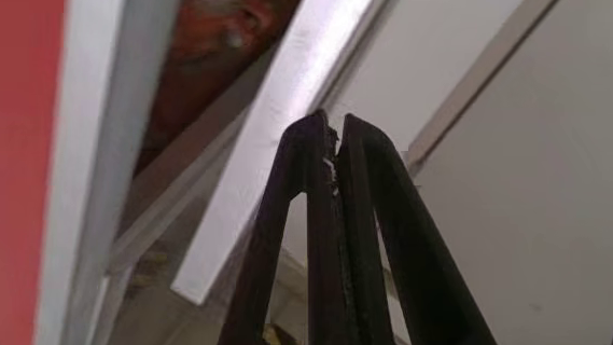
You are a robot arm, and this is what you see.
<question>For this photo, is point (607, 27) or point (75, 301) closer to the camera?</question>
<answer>Point (75, 301)</answer>
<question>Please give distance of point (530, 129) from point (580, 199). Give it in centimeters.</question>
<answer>14.1 cm</answer>
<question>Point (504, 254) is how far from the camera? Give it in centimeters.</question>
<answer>122.2 cm</answer>
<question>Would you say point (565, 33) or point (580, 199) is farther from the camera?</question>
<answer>Point (580, 199)</answer>
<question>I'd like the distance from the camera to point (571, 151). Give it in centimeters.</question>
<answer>103.4 cm</answer>
